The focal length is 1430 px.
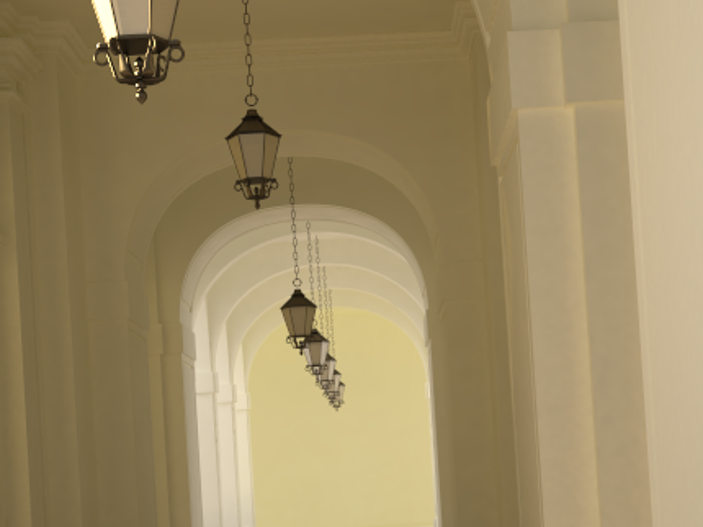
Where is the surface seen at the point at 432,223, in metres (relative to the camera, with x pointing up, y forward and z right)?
(0.46, 16.92, 0.96)

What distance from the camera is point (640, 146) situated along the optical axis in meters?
4.52

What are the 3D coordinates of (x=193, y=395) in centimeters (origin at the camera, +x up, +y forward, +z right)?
(-201, 2186, -239)

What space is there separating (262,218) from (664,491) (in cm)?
1763

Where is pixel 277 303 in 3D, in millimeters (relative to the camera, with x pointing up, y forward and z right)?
(-973, 34192, -1746)

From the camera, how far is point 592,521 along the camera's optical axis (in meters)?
7.60

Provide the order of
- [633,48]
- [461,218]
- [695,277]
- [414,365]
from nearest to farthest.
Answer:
1. [695,277]
2. [633,48]
3. [461,218]
4. [414,365]

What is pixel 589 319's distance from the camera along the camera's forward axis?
25.1 ft

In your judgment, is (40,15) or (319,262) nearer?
(40,15)

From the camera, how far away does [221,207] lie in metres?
21.1

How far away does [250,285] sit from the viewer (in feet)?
98.8

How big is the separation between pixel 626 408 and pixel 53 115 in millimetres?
9633

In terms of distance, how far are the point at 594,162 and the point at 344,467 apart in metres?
35.3

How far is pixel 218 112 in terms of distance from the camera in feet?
54.8

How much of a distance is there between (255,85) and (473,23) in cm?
268

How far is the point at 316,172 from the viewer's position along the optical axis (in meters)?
21.2

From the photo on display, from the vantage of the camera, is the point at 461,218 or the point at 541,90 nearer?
the point at 541,90

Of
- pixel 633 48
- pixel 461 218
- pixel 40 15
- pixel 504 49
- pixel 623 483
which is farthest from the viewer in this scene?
pixel 461 218

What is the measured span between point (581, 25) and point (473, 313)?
8649 millimetres

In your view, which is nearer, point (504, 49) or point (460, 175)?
point (504, 49)

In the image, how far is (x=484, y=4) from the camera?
29.6ft

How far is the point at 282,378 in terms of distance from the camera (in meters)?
42.9

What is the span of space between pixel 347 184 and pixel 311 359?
4076 mm
